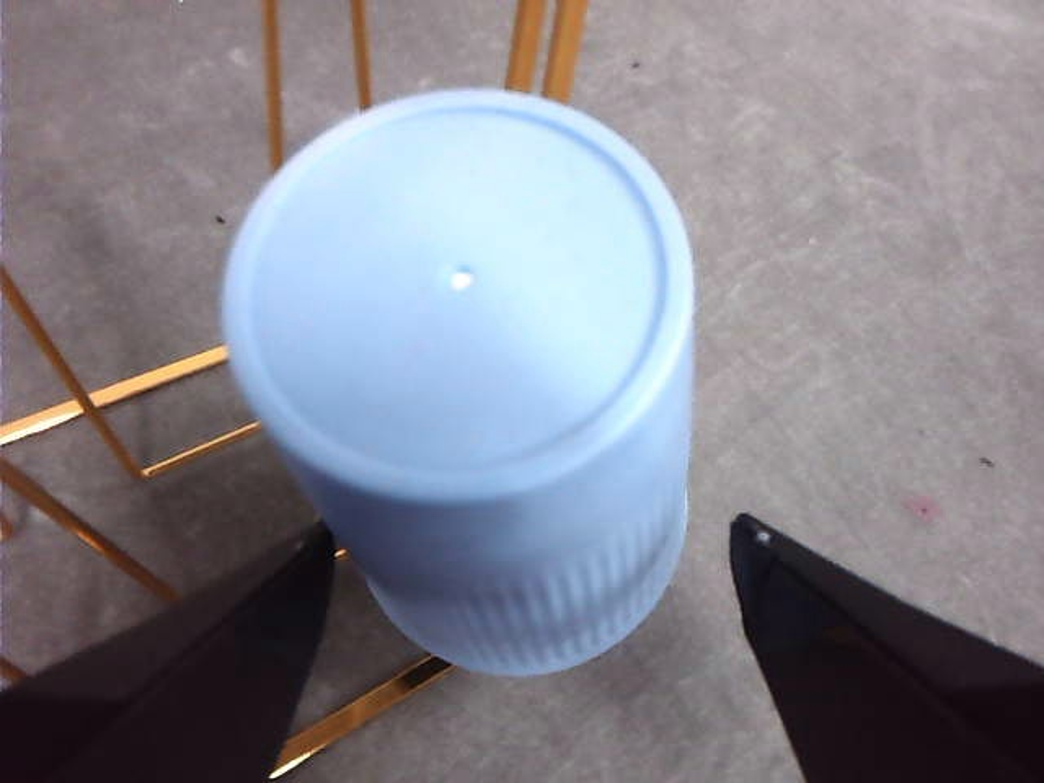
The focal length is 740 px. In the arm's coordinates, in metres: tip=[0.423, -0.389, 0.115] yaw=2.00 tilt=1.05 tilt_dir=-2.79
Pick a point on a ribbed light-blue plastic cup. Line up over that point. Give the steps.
Ribbed light-blue plastic cup: at (462, 294)
Spot straight below the gripper: (533, 542)
Gap right in the image ≈ -0.016 m
Gap up in the image ≈ 0.001 m
Image right, in the arm's axes = (cos(yaw), sin(yaw)) = (cos(2.00), sin(2.00)) = (-0.416, 0.909)
Image up, in the arm's axes = (-sin(yaw), cos(yaw)) = (-0.909, -0.416)
Move = gap right · image right + gap up · image up = -0.016 · (-0.416, 0.909) + 0.001 · (-0.909, -0.416) = (0.006, -0.015) m
Goal = tip + move = (0.423, -0.389) + (0.006, -0.015) = (0.429, -0.404) m
Distance to move = √(0.006² + (-0.015)²) = 0.016 m
Lined up to begin with (within 0.02 m)? 0.016 < 0.02, so yes
